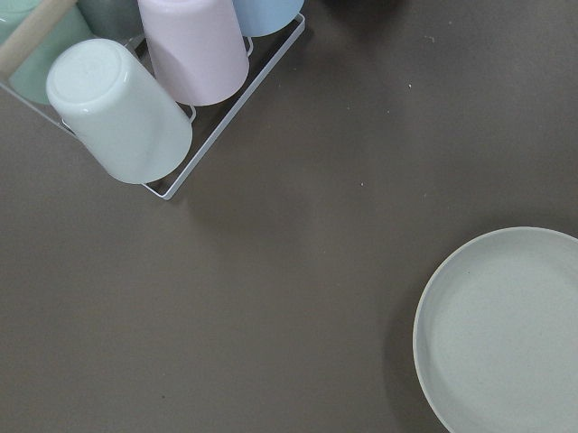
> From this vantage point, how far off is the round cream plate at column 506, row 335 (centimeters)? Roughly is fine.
37
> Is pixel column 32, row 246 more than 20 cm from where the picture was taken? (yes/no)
Yes.
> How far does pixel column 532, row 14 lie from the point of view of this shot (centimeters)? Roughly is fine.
42
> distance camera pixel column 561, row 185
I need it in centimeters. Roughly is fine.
39
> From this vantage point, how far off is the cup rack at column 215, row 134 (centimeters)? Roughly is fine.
41
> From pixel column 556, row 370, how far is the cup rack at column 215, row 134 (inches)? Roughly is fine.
15
